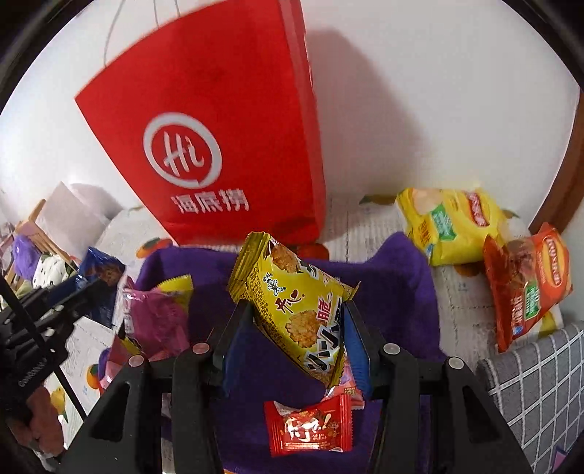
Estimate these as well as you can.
Q: how about the point at [427, 364], is it farther than 0.052 m from the camera
True or false?
A: true
Q: how about the point at [198, 269], is it farther than 0.6 m from the camera
True or false?
A: false
Q: how about the point at [412, 235], is it farther than 0.2 m from the camera
True or false?
A: true
Q: how about the point at [246, 179], is it farther than 0.1 m from the camera
True or false?
A: true
Q: how about the point at [261, 152], is it farther than 0.1 m from the camera
True or false?
A: true
Q: how about the point at [233, 256], is it farther than 0.5 m from the camera
True or false?
A: false
